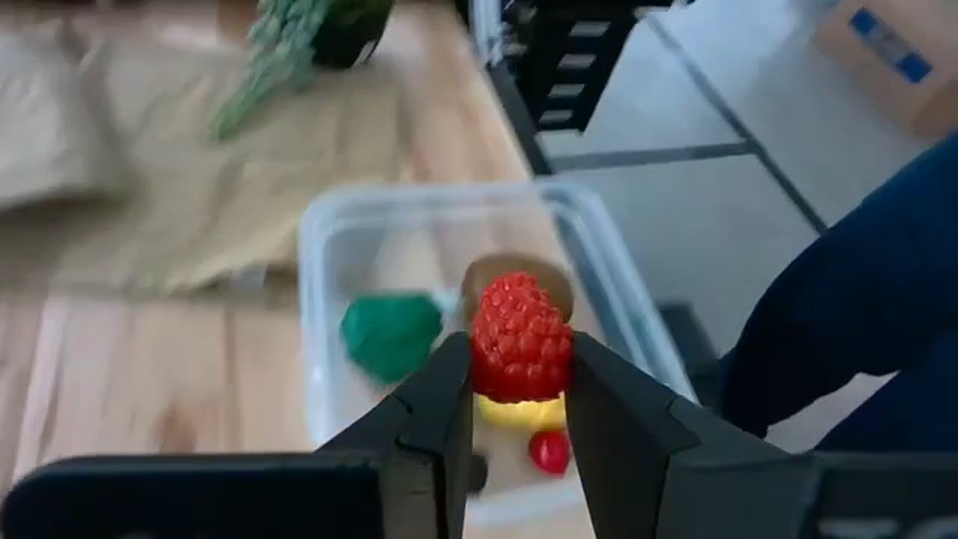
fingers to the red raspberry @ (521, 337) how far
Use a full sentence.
The straight-line distance between the gripper tips and the red raspberry @ (521, 337) is 1.4cm.
